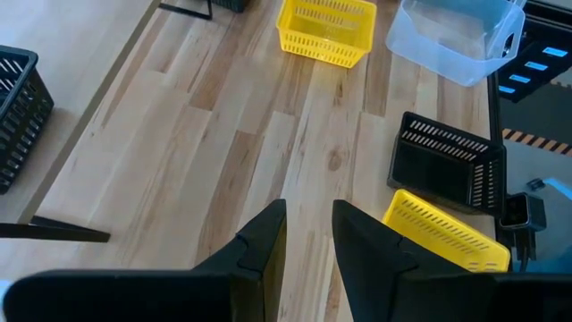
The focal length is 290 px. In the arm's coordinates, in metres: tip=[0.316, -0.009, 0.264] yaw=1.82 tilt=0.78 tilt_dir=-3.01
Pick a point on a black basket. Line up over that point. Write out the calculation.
Black basket: at (448, 162)
Where the gripper would land: (271, 270)
Gap right in the picture ≈ 0.274 m
Gap up in the picture ≈ 0.161 m
Picture right, in the arm's axes = (cos(yaw), sin(yaw)) = (cos(1.82), sin(1.82)) = (-0.247, 0.969)
Picture up, in the arm's axes = (-sin(yaw), cos(yaw)) = (-0.969, -0.247)
Move = gap right · picture right + gap up · picture up = 0.274 · (-0.247, 0.969) + 0.161 · (-0.969, -0.247) = (-0.224, 0.226) m
Target = tip + move = (0.316, -0.009) + (-0.224, 0.226) = (0.092, 0.217) m
Distance to move = √((-0.224)² + 0.226²) = 0.318 m
Lined up to begin with (within 0.02 m)? 0.318 ≥ 0.02, so no
